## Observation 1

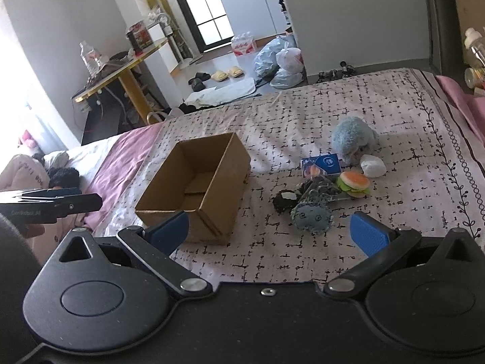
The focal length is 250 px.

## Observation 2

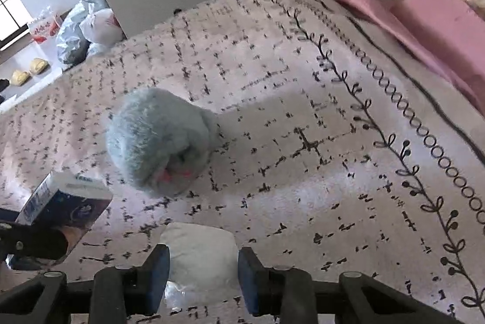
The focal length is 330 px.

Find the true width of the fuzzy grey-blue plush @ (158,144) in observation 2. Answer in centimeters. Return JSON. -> {"estimate_cm": 9.2}
